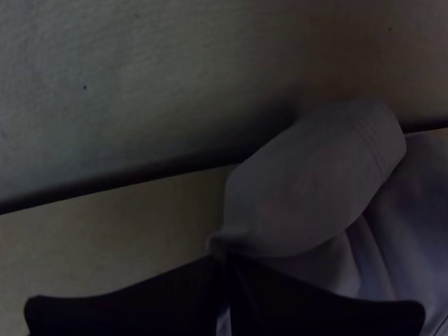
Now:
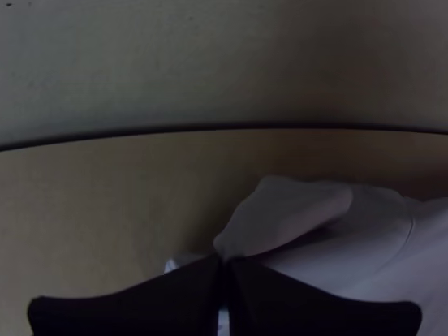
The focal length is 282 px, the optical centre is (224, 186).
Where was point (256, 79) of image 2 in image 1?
[229, 62]
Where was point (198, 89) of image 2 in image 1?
[123, 104]
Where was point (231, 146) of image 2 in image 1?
[205, 199]
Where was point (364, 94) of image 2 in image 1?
[418, 69]
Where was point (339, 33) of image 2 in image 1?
out of view
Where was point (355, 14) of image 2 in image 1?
out of view
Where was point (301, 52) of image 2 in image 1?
out of view
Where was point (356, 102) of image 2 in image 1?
[408, 85]
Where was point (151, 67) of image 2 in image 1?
[23, 84]
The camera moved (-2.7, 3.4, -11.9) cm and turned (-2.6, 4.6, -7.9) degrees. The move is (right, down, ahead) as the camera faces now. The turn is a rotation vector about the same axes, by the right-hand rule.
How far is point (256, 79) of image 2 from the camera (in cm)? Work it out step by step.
Same point in image 1: (229, 62)
Lens distortion: too large to triangulate
Depth by eye ≈ 22.8 cm
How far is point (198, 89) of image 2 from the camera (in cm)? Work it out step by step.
Same point in image 1: (123, 104)
Lens distortion: too large to triangulate
Depth by eye ≈ 23.1 cm
